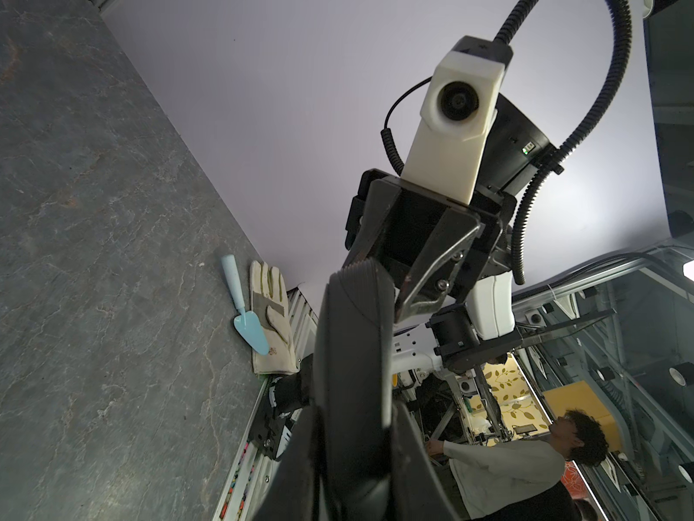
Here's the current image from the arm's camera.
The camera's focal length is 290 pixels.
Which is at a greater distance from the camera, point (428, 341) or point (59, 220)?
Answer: Point (428, 341).
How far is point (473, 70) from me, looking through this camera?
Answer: Approximately 13.6 cm.
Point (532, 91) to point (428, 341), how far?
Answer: Approximately 53.2 cm.
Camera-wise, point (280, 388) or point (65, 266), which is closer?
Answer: Point (65, 266).
